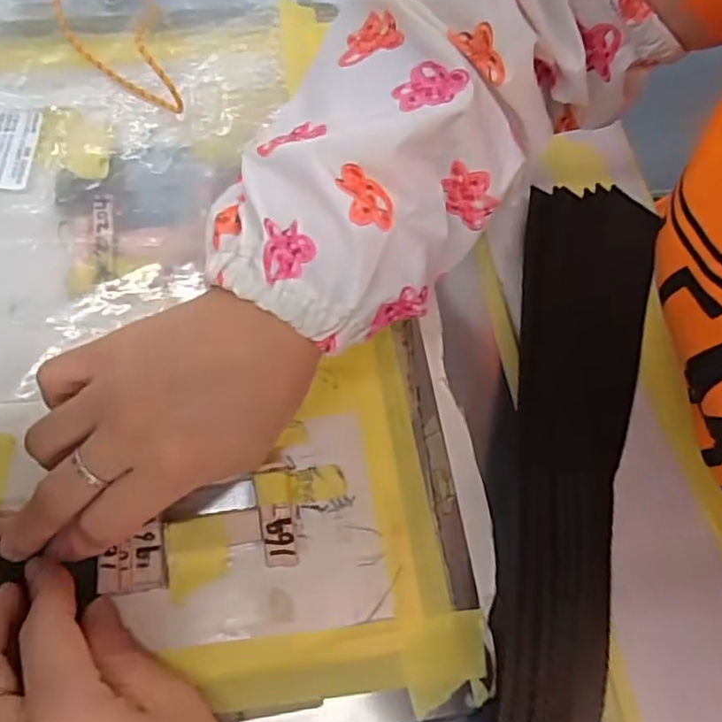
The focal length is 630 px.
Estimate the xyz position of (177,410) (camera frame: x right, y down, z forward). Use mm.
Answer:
(-65, 17, 218)

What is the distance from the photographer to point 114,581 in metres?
0.251

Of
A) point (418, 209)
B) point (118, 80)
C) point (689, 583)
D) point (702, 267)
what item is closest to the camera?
point (702, 267)

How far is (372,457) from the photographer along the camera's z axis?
286mm

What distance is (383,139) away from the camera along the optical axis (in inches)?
9.05

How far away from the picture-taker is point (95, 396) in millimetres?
231

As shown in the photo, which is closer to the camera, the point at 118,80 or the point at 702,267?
the point at 702,267

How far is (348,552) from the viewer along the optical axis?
0.888 ft

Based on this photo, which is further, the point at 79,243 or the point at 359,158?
the point at 79,243

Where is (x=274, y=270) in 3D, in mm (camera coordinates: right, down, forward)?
(-32, -34, 227)

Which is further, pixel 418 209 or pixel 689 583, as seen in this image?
pixel 689 583

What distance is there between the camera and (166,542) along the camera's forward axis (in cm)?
26.0

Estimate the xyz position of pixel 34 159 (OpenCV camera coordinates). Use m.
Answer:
(-0.175, -0.108, 0.320)

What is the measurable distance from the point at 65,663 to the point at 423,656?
13.2 cm

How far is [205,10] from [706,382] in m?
0.342

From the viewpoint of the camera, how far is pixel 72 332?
11.31 inches

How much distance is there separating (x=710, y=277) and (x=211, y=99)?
0.265 metres

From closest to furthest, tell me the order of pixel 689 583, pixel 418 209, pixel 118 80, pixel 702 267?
pixel 702 267
pixel 418 209
pixel 689 583
pixel 118 80

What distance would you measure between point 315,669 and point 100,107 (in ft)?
1.000

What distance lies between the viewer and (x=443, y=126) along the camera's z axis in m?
0.234

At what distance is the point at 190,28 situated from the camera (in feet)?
1.190

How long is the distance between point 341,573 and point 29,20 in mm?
359

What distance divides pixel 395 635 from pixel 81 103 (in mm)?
318
